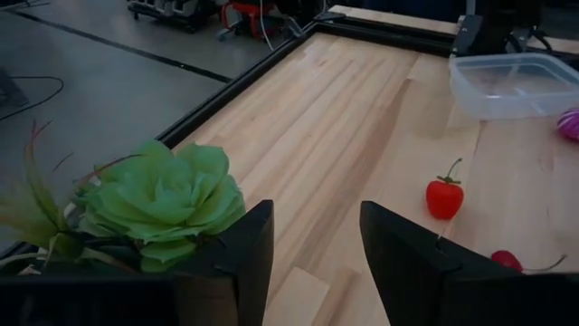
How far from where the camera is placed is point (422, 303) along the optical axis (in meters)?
0.067

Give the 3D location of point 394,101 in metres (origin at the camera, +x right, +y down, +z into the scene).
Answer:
(0.178, -0.110, 0.502)

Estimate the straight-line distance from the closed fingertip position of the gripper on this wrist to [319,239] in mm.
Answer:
227

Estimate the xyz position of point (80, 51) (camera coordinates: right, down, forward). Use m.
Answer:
(-2.052, -1.113, 2.809)

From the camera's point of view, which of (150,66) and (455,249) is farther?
(150,66)

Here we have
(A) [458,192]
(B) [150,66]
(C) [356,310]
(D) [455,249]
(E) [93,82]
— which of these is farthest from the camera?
(B) [150,66]

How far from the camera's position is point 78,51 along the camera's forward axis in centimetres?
281.1

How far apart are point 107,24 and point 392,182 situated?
3.970 metres

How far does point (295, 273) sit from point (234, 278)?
25.9 centimetres

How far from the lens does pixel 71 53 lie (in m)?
2.767

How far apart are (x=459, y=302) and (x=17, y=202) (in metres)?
0.205

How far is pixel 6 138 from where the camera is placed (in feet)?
6.257

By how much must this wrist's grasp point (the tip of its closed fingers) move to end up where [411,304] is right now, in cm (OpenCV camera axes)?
(2.0, 1.5, -3.7)

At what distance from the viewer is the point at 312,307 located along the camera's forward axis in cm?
27.6

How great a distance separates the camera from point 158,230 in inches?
6.40

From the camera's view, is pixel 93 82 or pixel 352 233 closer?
pixel 352 233

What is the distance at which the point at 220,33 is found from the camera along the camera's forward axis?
2886mm

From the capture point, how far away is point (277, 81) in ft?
1.839

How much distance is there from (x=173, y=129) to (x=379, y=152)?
1.018 ft

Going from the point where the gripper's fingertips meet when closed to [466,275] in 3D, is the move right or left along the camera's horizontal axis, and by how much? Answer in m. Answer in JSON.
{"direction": "right", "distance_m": 0.024}

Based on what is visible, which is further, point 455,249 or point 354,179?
point 354,179

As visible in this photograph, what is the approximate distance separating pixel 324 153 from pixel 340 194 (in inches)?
2.97

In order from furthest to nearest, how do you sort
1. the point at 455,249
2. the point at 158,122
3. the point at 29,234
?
the point at 158,122, the point at 29,234, the point at 455,249

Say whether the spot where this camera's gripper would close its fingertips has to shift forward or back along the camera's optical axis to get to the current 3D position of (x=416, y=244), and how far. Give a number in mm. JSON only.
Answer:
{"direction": "back", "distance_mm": 38}

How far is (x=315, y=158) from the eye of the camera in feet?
1.361

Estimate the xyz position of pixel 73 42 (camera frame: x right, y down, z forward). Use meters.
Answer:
(-2.232, -1.268, 2.967)

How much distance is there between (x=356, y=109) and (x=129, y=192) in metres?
0.397
